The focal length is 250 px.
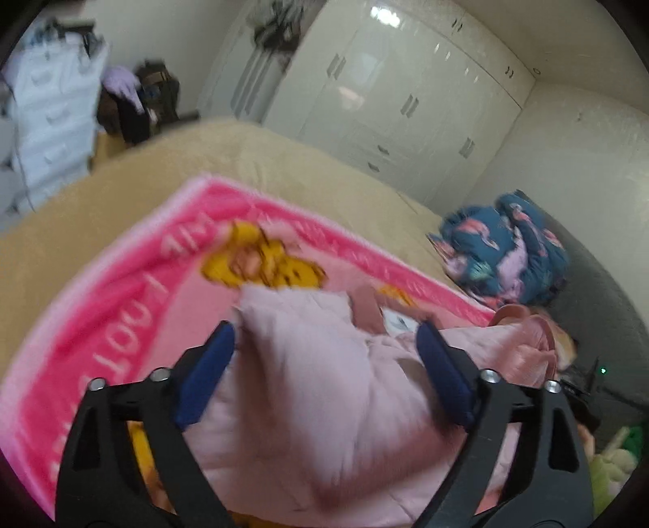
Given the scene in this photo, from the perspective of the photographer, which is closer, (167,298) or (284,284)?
(167,298)

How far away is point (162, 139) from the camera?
65.2 centimetres

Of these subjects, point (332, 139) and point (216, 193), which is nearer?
point (216, 193)

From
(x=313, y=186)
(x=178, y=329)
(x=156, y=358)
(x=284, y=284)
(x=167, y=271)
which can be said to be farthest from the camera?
(x=313, y=186)

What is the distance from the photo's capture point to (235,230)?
1.391ft

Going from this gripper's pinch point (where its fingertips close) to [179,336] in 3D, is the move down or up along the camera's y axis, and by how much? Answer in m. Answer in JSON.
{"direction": "down", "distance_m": 0.061}

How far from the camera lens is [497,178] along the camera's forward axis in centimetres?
217.7

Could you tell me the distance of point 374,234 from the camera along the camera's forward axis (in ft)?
2.733

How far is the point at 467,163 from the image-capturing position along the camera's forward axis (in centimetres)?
234.1

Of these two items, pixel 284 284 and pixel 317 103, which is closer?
pixel 284 284

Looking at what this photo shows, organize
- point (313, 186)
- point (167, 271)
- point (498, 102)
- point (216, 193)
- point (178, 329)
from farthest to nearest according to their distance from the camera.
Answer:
point (498, 102)
point (313, 186)
point (216, 193)
point (167, 271)
point (178, 329)

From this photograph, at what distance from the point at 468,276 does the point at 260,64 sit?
2.987 meters

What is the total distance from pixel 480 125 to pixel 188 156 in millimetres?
2797

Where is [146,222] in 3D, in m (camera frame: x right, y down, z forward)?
(-0.315, -0.064, 0.360)

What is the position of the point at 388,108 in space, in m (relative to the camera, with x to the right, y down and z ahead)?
(0.621, -1.453, 2.052)

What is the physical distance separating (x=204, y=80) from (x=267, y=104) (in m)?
0.910

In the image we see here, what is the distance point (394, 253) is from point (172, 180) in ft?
2.255

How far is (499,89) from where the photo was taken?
1.753m

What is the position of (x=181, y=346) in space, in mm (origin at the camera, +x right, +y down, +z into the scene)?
(-174, 107, 256)

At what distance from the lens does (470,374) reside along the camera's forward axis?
0.239ft

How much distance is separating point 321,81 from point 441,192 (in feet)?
5.828

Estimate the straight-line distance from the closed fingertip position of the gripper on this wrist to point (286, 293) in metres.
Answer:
0.243

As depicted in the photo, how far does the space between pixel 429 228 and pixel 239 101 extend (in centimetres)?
264.6

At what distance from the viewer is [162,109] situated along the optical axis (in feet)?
4.034

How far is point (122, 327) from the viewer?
8.73 inches

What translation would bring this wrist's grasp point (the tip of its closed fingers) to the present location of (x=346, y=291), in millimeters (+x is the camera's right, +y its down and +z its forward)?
(45, 30, 363)

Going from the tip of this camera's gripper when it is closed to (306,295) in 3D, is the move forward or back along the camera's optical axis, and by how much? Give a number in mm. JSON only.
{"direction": "forward", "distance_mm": 259}
